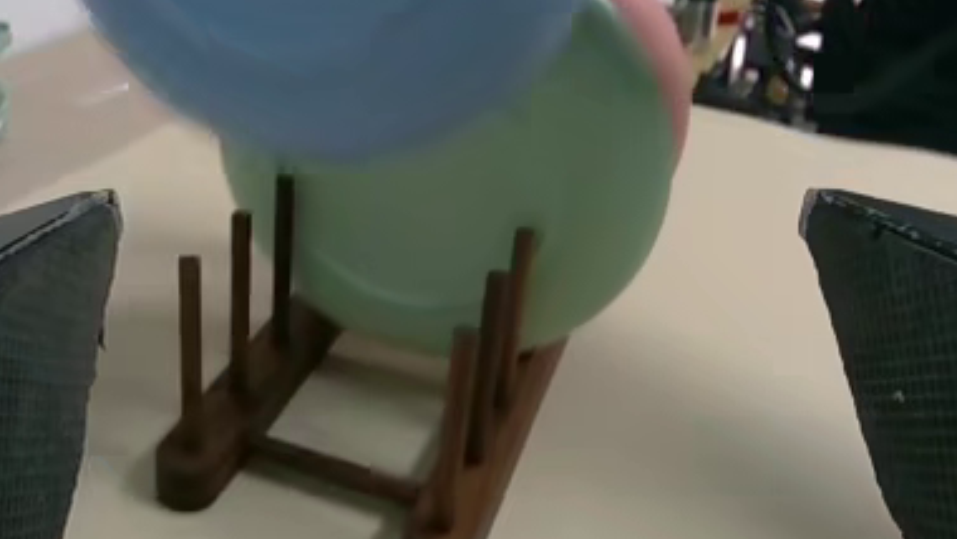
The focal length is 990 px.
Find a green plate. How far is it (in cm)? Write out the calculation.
Pixel: (401, 235)
Opposite edges: (296, 281), (671, 126)
Size in the image = √((671 - 296)² + (281 - 126)²) = 406 px
Physical size ≈ 17.2 cm
Distance = focal length · physical size / size in the image = 990 · 17.2 / 406 = 41.9 cm
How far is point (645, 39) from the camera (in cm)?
35.9
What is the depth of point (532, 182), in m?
0.38
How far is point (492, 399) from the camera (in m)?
0.36
